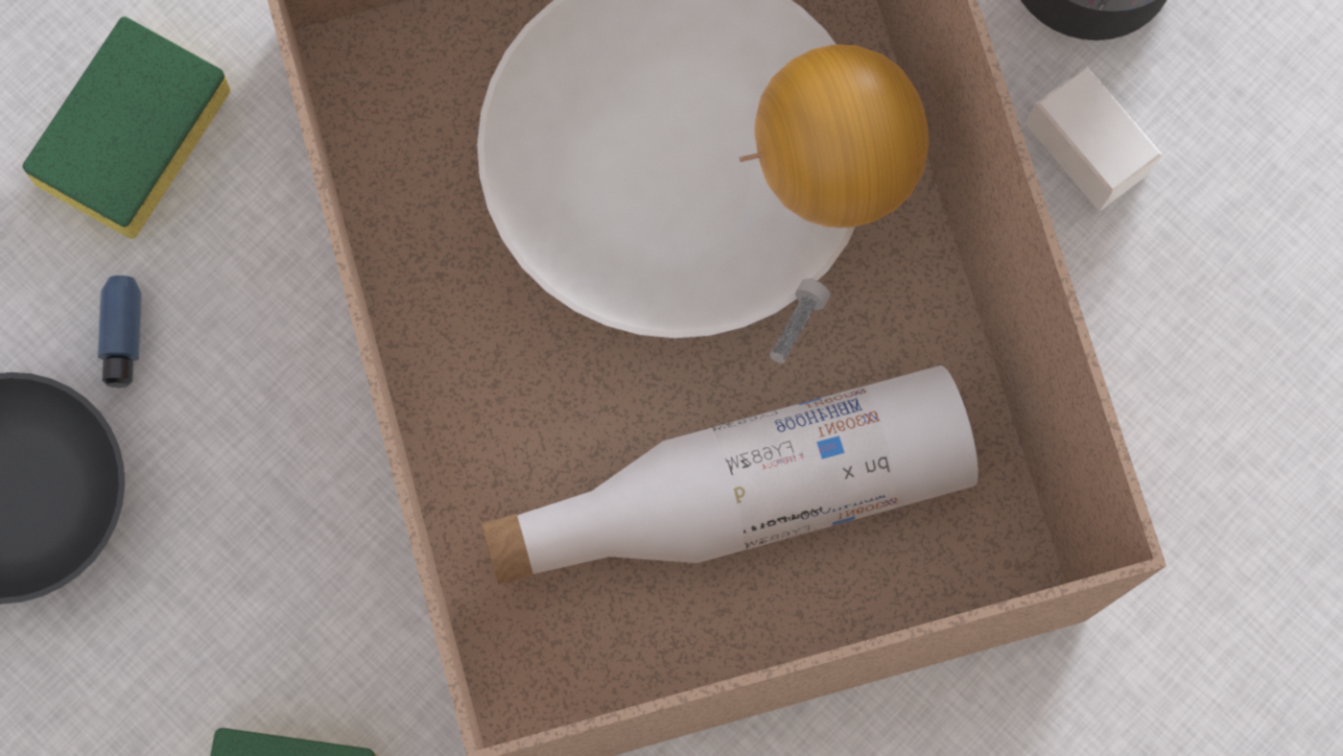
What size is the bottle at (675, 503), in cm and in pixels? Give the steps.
True size ≈ 23.1 cm
Edge pixels: (490, 554), (968, 423)
Size in the image = √((968 − 490)² + (554 − 423)²) = 496 px
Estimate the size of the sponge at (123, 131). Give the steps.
True size ≈ 9.6 cm
Edge pixels: (74, 207), (179, 46)
Size in the image = √((179 − 74)² + (207 − 46)²) = 192 px
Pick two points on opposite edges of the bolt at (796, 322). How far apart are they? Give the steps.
True size ≈ 4.3 cm
Edge pixels: (775, 361), (819, 282)
Size in the image = √((819 − 775)² + (361 − 282)²) = 90 px
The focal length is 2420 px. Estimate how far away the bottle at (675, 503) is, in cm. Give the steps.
Distance = focal length × true size ÷ size in the image = 2420 × 23.1 ÷ 496 = 112.7 cm
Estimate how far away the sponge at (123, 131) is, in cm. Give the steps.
Distance = focal length × true size ÷ size in the image = 2420 × 9.6 ÷ 192 = 121.0 cm
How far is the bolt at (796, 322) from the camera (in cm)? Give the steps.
Distance = focal length × true size ÷ size in the image = 2420 × 4.3 ÷ 90 = 115.6 cm
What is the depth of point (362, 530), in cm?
117.2
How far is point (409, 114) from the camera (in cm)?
121.9
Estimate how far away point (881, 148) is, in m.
1.083
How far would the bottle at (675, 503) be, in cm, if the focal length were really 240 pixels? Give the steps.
Distance = focal length × true size ÷ size in the image = 240 × 23.1 ÷ 496 = 11.2 cm
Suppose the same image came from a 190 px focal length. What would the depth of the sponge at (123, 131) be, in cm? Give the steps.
Distance = focal length × true size ÷ size in the image = 190 × 9.6 ÷ 192 = 9.5 cm
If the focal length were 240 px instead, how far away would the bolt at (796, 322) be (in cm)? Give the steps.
Distance = focal length × true size ÷ size in the image = 240 × 4.3 ÷ 90 = 11.5 cm
